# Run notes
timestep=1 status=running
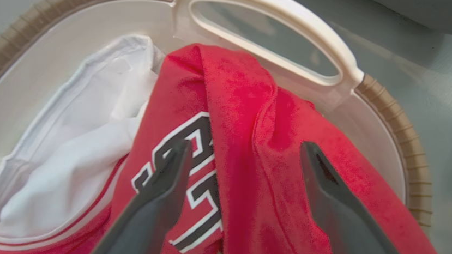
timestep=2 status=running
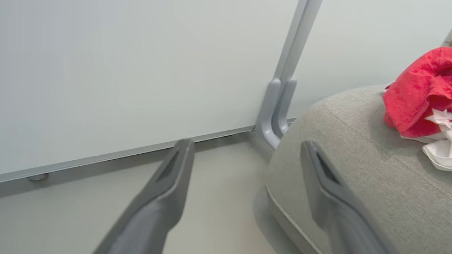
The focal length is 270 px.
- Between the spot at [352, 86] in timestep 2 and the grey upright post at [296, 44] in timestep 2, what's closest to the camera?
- The grey upright post at [296, 44] in timestep 2.
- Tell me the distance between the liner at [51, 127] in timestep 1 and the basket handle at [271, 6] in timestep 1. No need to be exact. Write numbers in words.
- One hundred fifty-six millimetres.
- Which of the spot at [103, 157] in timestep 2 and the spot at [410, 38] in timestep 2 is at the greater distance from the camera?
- The spot at [410, 38] in timestep 2.
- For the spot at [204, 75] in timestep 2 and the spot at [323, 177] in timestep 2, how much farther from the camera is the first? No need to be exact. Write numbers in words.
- Five hundred twenty-two millimetres.
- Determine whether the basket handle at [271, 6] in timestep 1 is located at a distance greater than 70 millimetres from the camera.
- Yep.
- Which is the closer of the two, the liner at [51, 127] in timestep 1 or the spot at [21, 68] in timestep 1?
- The spot at [21, 68] in timestep 1.
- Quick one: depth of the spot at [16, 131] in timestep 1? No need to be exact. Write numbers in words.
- One hundred sixty millimetres.
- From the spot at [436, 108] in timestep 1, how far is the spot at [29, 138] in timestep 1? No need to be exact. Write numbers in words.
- Four hundred seventeen millimetres.
